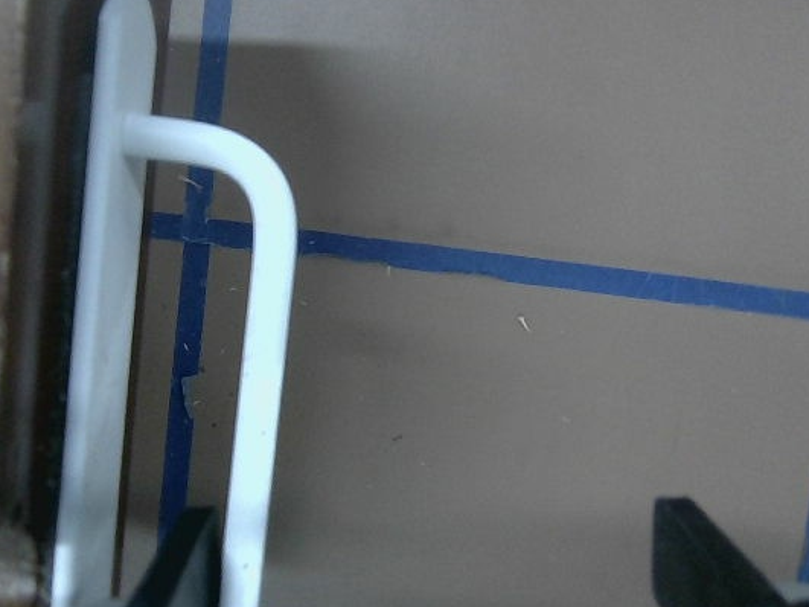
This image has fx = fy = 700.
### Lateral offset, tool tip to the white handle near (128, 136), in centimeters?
left by 5

